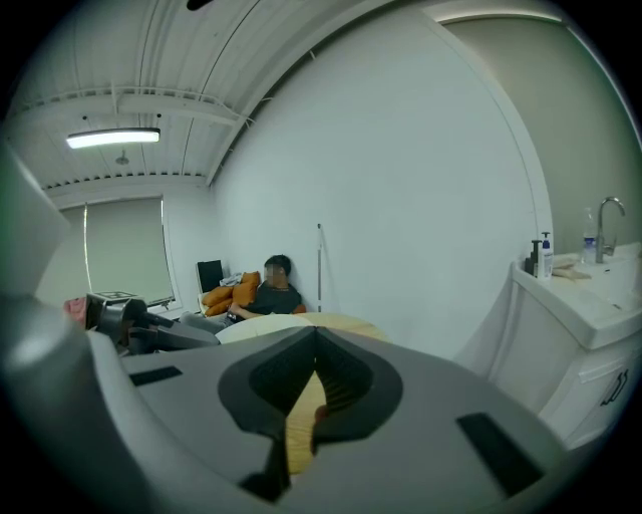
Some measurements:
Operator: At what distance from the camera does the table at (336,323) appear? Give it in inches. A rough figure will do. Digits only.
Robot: 21
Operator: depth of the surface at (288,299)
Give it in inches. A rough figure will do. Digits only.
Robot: 44
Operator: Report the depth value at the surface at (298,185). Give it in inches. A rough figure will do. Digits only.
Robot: 42
